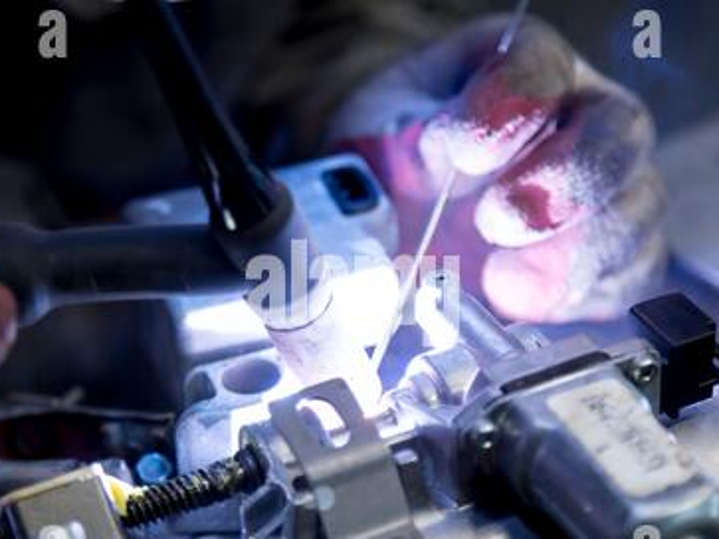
The overall length of the mounting hole located at column 252, row 377 works out to 18 millimeters.
Comparing the mounting hole located at column 252, row 377 and the metal clamp located at column 359, row 498, the more distant object is the mounting hole.
Side to side, the width of the white label is about 17 millimeters.
Straight-line distance, the mounting hole located at column 252, row 377 to the metal clamp located at column 359, row 498: 109 millimeters.
The distance from the camera to the black plastic connector is 456 millimeters.
The estimated length of the black plastic connector is 29 millimeters.
In this image, the depth of the white label is roughly 407 millimeters.
